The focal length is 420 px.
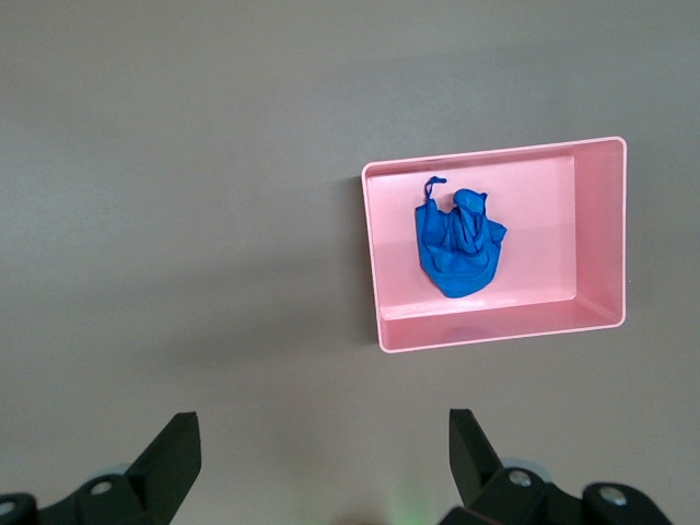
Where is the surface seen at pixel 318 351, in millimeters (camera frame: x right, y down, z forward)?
(-52, 133, 645)

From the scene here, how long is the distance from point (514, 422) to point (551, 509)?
0.639 meters

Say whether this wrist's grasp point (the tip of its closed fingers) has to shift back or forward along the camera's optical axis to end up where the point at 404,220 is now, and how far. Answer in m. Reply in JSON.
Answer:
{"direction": "forward", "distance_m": 0.447}

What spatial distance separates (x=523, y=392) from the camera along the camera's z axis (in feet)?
2.169

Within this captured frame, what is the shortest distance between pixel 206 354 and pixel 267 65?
0.429 meters

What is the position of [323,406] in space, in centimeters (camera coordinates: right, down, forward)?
(-4.6, 22.2, 66.1)

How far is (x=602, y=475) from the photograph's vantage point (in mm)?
688

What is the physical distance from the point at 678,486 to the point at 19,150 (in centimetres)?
113.9

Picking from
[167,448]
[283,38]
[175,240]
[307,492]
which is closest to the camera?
[167,448]

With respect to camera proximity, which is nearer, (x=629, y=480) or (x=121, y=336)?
(x=121, y=336)

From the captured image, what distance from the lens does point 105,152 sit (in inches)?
23.23

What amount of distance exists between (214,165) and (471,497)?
0.567 m

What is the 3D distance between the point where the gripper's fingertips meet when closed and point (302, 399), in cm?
52.1

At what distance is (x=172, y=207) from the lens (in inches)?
23.78

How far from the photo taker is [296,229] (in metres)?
0.612

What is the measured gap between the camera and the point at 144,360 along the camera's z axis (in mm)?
644

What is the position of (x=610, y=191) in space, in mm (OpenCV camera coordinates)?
(329, -92, 535)

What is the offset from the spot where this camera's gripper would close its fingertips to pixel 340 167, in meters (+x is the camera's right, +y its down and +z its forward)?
(-0.006, -0.196, 0.434)

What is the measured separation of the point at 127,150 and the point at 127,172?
0.030 meters

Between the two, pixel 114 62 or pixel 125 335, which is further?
pixel 125 335

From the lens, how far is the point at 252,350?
0.643m

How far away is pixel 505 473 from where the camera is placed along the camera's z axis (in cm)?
10.8

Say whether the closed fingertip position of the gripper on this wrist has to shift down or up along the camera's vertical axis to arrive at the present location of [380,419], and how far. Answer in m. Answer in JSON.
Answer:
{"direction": "down", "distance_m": 0.185}

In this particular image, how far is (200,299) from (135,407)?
0.686 feet

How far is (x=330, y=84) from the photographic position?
0.578 m

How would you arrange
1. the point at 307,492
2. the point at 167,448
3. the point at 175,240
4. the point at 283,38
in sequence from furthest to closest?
1. the point at 307,492
2. the point at 175,240
3. the point at 283,38
4. the point at 167,448
